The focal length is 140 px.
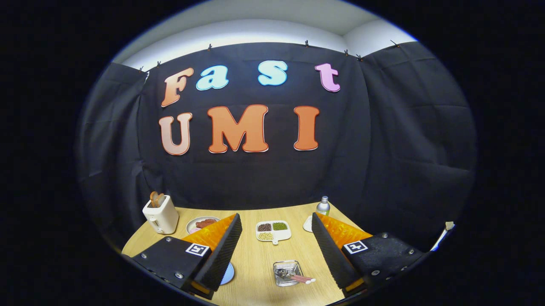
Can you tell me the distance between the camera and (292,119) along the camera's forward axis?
2.588 feet

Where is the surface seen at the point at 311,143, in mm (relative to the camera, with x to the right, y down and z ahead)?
(214, -105, 830)

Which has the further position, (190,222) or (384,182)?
(384,182)

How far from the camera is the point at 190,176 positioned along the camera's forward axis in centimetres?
79.3

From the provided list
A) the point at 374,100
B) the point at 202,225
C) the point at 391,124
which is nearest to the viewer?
the point at 202,225

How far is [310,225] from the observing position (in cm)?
57.0

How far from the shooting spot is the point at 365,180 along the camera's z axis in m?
0.854

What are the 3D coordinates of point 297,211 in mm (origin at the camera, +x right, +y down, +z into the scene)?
(121, 339, 717)

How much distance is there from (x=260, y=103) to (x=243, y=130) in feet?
0.694

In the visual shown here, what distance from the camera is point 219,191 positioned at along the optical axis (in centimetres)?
82.9

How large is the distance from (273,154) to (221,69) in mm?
732

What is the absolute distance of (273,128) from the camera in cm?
78.8

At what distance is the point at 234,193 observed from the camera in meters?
0.839

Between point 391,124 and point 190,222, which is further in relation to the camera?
point 391,124

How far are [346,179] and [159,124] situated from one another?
1404 millimetres

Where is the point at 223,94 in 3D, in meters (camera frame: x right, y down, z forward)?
(-0.314, -0.446, 0.711)

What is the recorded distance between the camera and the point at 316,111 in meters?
0.791

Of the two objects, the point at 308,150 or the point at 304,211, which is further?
the point at 308,150

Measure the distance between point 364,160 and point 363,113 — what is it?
367mm

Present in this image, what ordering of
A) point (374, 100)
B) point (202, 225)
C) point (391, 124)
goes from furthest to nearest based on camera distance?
1. point (374, 100)
2. point (391, 124)
3. point (202, 225)

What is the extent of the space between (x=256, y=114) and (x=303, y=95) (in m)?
0.320

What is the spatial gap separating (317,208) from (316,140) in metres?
0.480

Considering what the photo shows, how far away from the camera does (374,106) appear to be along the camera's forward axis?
717mm
